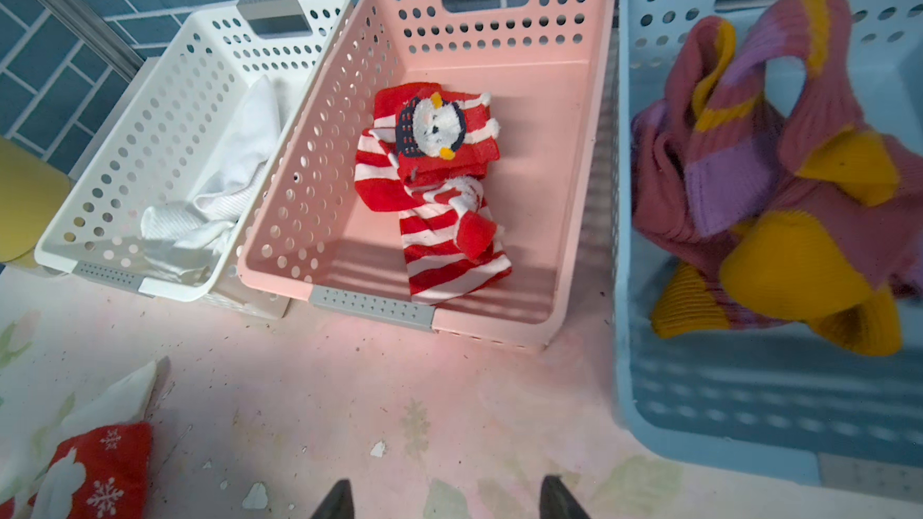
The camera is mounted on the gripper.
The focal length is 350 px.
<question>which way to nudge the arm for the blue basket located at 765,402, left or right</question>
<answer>My answer: right.</answer>
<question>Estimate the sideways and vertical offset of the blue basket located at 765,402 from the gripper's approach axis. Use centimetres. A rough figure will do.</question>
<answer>Shift 20 centimetres to the right and 6 centimetres down.</answer>
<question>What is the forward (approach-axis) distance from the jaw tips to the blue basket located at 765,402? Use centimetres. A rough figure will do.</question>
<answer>Roughly 10 centimetres ahead of the tips.</answer>
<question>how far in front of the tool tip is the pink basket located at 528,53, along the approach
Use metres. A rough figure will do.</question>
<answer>Close to 0.34 metres.</answer>
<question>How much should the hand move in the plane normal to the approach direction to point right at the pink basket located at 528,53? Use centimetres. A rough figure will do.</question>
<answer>In the end effector's frame, pointing the fingers straight at the pink basket located at 528,53 calls for a shift of 9 centimetres to the right and 13 centimetres up.</answer>
